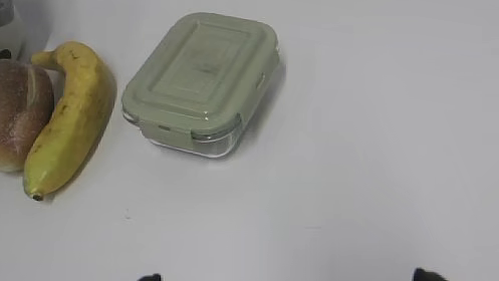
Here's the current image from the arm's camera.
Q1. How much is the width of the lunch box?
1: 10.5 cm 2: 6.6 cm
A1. 1

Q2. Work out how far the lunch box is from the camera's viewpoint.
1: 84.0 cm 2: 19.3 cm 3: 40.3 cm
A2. 3

